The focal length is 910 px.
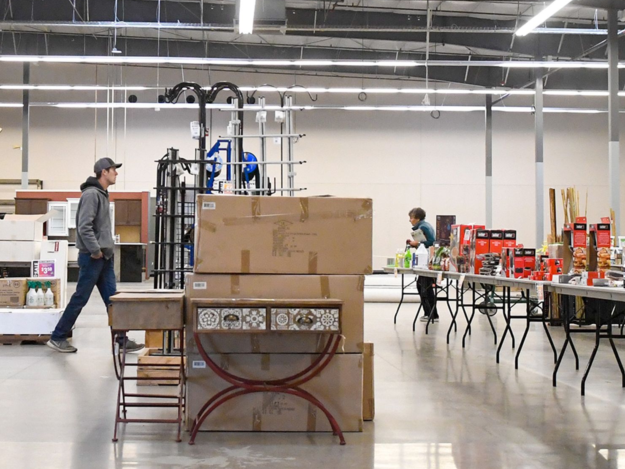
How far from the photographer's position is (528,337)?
10.5 m

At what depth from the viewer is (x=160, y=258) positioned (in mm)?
8506

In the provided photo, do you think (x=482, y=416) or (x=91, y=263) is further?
(x=91, y=263)

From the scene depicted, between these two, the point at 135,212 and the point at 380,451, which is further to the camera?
the point at 135,212

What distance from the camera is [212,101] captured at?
34.6 feet

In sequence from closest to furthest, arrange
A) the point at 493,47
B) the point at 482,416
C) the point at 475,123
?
the point at 482,416, the point at 493,47, the point at 475,123

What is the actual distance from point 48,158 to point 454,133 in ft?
34.5

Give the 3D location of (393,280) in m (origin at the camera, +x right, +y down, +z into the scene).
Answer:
(1.99, 1.14, 23.42)

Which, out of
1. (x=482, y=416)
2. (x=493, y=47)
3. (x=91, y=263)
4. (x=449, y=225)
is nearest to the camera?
(x=482, y=416)

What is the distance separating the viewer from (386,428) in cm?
509

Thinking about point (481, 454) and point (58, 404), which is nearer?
point (481, 454)

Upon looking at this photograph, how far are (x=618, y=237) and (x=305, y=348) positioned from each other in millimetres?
9538

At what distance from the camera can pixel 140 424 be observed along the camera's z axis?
5.11 metres

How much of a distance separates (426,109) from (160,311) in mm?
18815

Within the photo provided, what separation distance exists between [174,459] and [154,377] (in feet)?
5.60

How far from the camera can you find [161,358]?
6.92 meters

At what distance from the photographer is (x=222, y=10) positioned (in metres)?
17.7

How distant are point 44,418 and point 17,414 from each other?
0.21 meters

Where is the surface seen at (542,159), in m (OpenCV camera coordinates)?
(4.89, -1.63, 20.29)

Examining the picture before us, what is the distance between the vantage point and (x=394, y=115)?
24.0 metres

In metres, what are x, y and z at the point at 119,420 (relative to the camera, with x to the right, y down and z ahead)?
(-1.02, 0.97, 4.74)

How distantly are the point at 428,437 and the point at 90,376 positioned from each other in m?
3.00

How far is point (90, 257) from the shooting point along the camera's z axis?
720 cm
